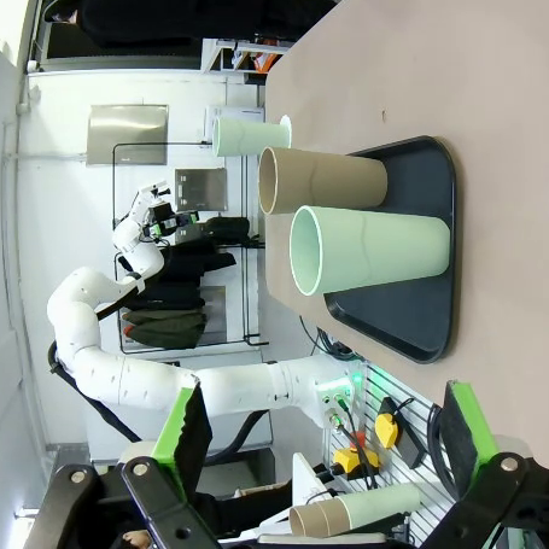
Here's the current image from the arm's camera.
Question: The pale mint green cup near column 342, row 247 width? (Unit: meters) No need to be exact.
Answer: 0.07 meters.

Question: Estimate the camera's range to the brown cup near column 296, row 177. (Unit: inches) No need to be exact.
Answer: 20 inches.

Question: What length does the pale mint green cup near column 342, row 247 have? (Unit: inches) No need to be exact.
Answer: 7 inches.

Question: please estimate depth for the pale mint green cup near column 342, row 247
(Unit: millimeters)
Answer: 392 millimeters.

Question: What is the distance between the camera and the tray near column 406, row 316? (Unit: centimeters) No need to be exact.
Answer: 55 centimeters.

